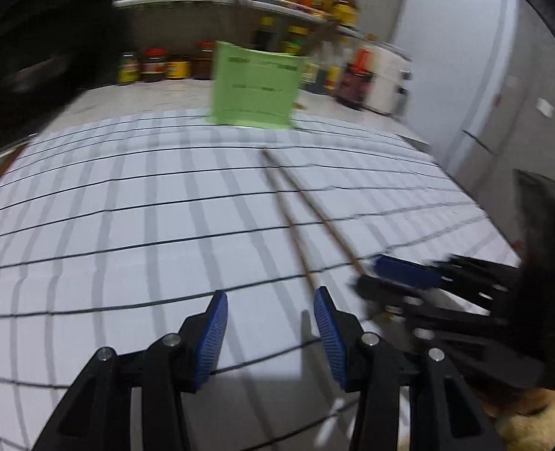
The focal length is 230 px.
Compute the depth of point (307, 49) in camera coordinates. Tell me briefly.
Point (307, 49) has a depth from the camera of 0.646 m.
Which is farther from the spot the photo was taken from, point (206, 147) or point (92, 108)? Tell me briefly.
Checking point (206, 147) against point (92, 108), the farther from the camera turns out to be point (92, 108).
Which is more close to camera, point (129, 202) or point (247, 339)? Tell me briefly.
Comparing how far point (129, 202) and point (247, 339) are from the camera, the nearer is point (247, 339).
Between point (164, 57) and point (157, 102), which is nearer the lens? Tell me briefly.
Checking point (157, 102) against point (164, 57), the one with less depth is point (157, 102).
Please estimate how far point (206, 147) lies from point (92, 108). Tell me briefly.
The distance from point (206, 147) to point (92, 108) is 0.388 m.
